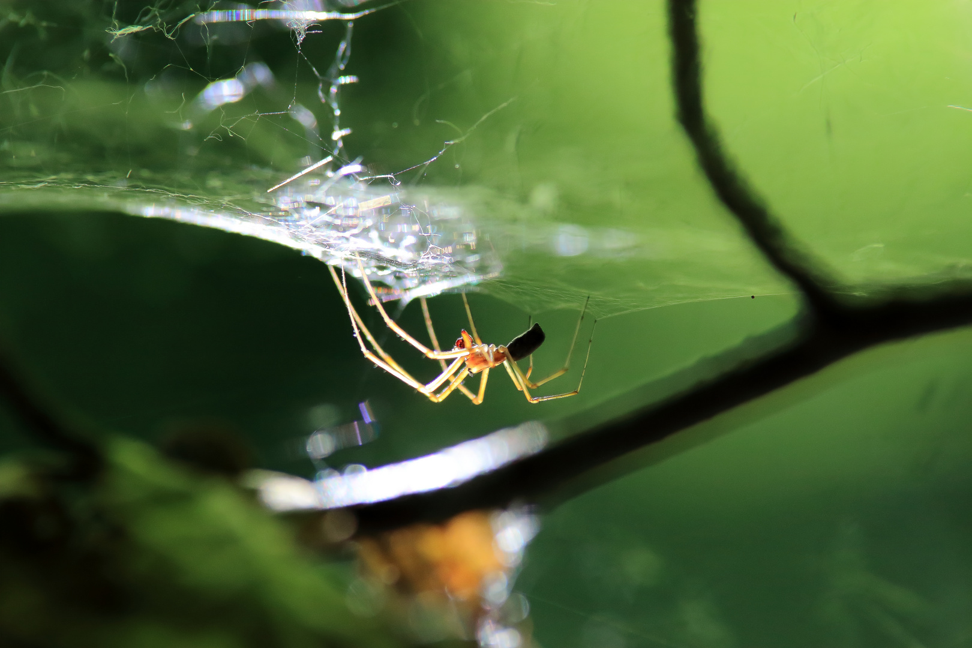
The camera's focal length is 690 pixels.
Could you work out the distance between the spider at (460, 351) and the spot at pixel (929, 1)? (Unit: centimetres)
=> About 2.6 cm apart.
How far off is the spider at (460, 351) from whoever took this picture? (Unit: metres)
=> I'd estimate 0.039 m.
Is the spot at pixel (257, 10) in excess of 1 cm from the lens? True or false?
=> True
